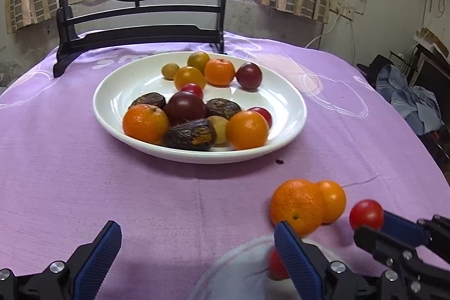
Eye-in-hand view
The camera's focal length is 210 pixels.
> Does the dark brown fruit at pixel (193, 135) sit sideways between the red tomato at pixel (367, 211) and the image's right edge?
no
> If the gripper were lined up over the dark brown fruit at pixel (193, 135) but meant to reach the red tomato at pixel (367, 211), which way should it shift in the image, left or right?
right
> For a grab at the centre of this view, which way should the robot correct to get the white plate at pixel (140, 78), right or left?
left
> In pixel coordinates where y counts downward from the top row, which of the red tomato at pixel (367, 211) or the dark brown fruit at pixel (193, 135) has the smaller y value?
the dark brown fruit
